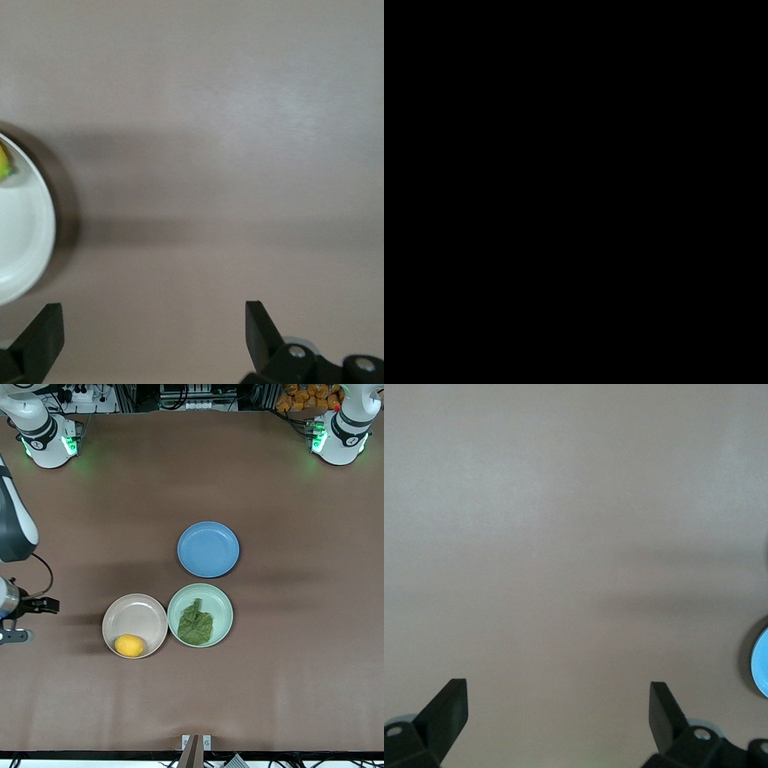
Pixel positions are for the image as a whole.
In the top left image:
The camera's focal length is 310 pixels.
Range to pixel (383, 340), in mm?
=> 373
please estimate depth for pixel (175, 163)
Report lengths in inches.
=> 12.7
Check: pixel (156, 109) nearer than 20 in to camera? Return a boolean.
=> true
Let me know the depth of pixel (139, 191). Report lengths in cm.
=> 32.7
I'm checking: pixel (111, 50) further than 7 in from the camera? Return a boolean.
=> true
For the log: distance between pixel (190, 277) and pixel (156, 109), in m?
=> 0.188
